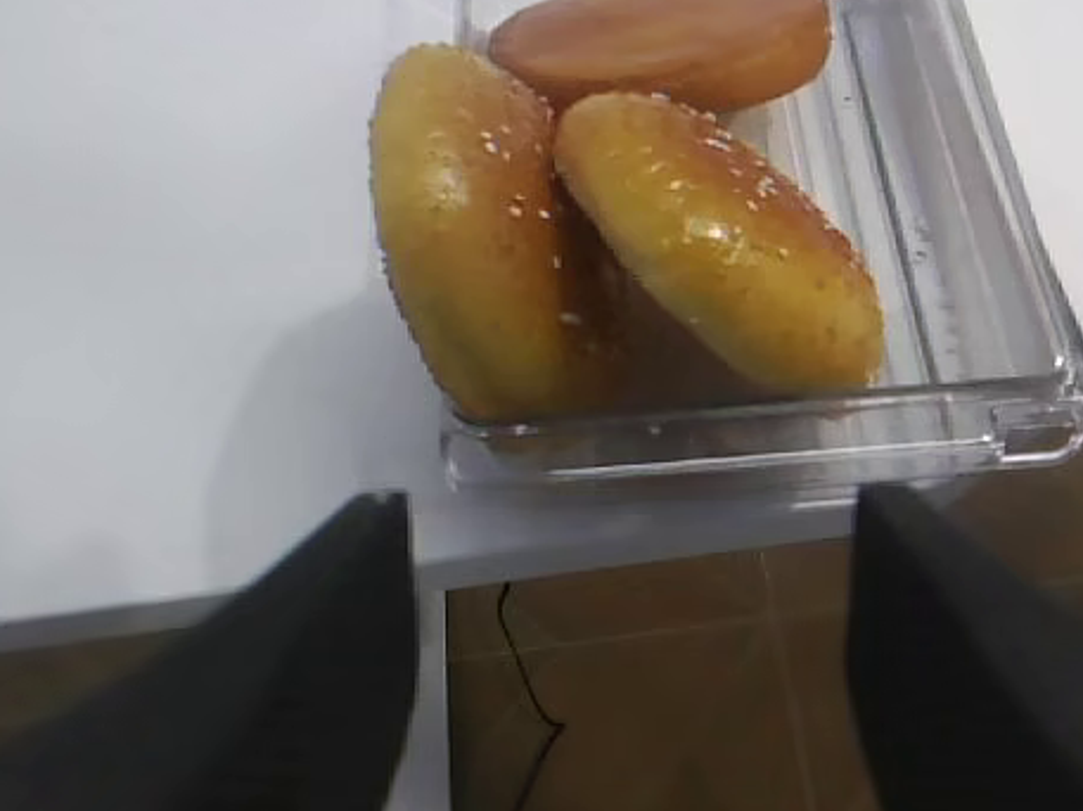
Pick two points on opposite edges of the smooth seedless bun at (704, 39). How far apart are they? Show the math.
Physical span: about 9.6 cm
Edges: (491, 39), (830, 39)
Apparent span = 830 - 491 = 339 px
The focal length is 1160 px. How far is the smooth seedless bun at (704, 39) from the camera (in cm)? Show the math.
Depth = focal length * physical span / apparent span = 1160 * 9.6 / 339 = 32.8 cm
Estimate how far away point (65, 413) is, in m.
0.31
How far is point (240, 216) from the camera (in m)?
0.35
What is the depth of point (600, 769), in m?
1.07
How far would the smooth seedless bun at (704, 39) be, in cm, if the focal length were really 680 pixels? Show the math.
Depth = focal length * physical span / apparent span = 680 * 9.6 / 339 = 19.3 cm
